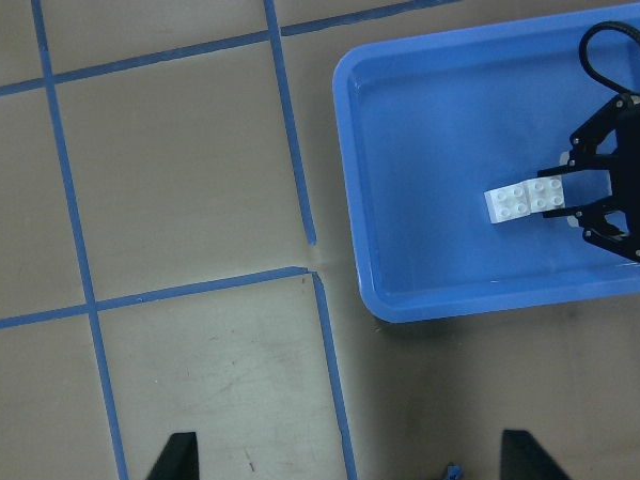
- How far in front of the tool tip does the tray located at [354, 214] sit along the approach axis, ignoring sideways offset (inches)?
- Approximately 12.6 in.
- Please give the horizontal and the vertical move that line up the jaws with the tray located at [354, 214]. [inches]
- 1.0 in right and 2.6 in up, then it's aligned.
